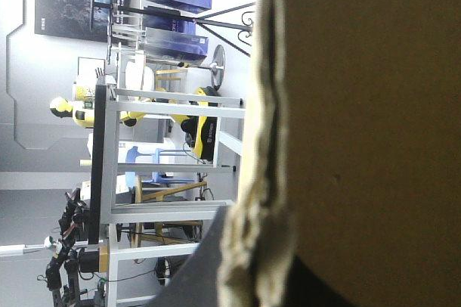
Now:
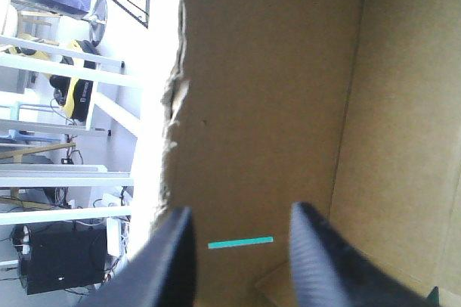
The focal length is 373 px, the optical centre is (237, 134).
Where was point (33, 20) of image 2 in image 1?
[166, 77]
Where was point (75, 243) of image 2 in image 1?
hidden
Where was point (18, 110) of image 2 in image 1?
[158, 156]
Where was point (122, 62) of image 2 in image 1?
[240, 99]
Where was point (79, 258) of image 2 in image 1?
hidden
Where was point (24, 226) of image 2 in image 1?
[165, 259]
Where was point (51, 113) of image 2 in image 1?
[185, 157]
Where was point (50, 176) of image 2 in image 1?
[185, 210]
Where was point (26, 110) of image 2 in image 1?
[165, 156]
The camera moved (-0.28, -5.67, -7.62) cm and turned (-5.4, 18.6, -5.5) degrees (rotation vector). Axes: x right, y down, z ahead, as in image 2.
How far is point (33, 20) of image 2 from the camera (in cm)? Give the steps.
Same point in image 1: (166, 77)
Lens distortion: small
Without the rotation = (166, 77) rotated by (5.4, -18.6, 5.5) degrees = (33, 16)
Disparity in y = 16 − 20 = -4 px, too small to triangulate
Depth by eye ≈ 546.1 cm
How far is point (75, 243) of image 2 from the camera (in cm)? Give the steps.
Same point in image 1: hidden, so can't triangulate
Depth by eye ≈ 262.6 cm
